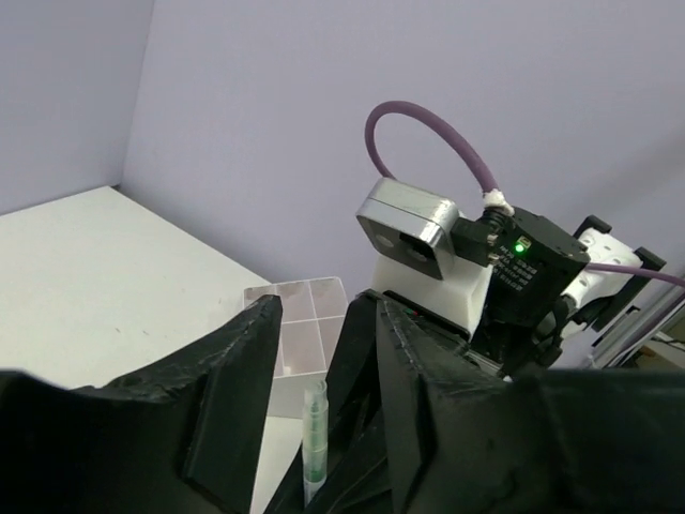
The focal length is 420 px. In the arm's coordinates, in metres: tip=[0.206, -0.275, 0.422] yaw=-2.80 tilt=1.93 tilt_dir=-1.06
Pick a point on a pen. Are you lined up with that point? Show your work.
Pen: pixel (314, 439)
Going straight down, the gripper lands: below the image
Error right in the image ≈ 0.023 m
Error up in the image ≈ 0.003 m
Image right, in the arm's axes = (cos(yaw), sin(yaw)) = (cos(-2.80), sin(-2.80)) = (-0.942, -0.335)
Image up, in the arm's axes = (-sin(yaw), cos(yaw)) = (0.335, -0.942)
Move = error right × image right + error up × image up = 0.023 × (-0.942, -0.335) + 0.003 × (0.335, -0.942) = (-0.021, -0.011) m
Target = tip + move = (0.206, -0.275) + (-0.021, -0.011) = (0.185, -0.286) m
Length of the move = √((-0.021)² + (-0.011)²) = 0.024 m
Lined up (within 0.02 m)? 0.024 ≥ 0.02, so no
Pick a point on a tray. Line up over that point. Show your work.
Tray: pixel (287, 394)
Going straight down, the gripper lands: below the image
Error right in the image ≈ 0.070 m
Error up in the image ≈ 0.289 m
Image right, in the arm's axes = (cos(yaw), sin(yaw)) = (cos(-2.80), sin(-2.80)) = (-0.942, -0.335)
Image up, in the arm's axes = (-sin(yaw), cos(yaw)) = (0.335, -0.942)
Move = error right × image right + error up × image up = 0.070 × (-0.942, -0.335) + 0.289 × (0.335, -0.942) = (0.031, -0.296) m
Target = tip + move = (0.206, -0.275) + (0.031, -0.296) = (0.237, -0.571) m
Length of the move = √(0.031² + (-0.296)²) = 0.298 m
Lined up before the move (within 0.02 m)? 0.298 ≥ 0.02, so no
